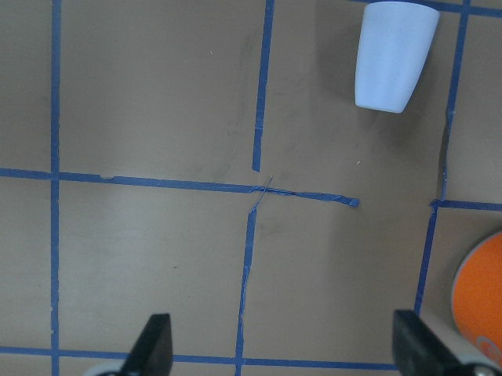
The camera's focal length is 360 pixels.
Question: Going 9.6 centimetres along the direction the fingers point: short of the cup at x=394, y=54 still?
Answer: Yep

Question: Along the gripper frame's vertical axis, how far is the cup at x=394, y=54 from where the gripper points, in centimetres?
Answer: Up 17.4 centimetres

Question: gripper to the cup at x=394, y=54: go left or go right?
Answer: Right

